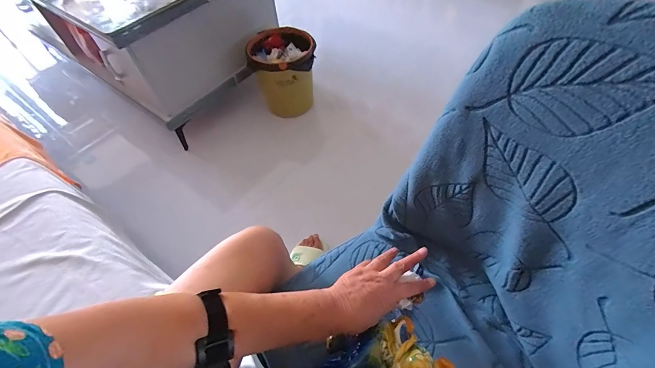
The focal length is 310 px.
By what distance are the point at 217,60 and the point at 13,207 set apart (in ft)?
3.182

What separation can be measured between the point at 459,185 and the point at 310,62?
0.926 m

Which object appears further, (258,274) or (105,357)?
(258,274)

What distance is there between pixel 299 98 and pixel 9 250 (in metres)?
1.028

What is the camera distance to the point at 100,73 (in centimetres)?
146.4

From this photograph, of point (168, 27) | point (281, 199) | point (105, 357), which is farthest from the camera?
point (281, 199)

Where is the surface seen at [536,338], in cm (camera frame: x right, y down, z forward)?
(29.3, 21.7, 44.0)

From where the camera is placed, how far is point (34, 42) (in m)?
1.815

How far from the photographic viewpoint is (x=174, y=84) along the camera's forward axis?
147.5 centimetres

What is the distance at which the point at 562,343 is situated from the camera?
411 mm

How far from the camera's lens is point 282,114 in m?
1.445

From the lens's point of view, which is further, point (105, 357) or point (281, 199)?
point (281, 199)

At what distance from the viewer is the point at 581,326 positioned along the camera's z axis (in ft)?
1.254

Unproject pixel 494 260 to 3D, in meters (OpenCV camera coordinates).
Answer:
(0.255, 0.118, 0.481)

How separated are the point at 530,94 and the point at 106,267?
2.513ft

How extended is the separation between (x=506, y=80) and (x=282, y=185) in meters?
1.711

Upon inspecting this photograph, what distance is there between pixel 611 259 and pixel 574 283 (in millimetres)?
63

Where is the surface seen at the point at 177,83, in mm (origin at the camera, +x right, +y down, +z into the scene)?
(-698, -467, 1460)

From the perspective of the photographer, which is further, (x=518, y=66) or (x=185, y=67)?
(x=185, y=67)

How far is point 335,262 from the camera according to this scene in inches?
22.02

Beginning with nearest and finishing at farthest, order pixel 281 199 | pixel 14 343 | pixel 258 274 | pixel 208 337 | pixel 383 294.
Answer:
pixel 14 343 < pixel 208 337 < pixel 383 294 < pixel 258 274 < pixel 281 199

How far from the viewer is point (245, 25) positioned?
1341mm

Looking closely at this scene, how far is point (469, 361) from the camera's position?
0.458 metres
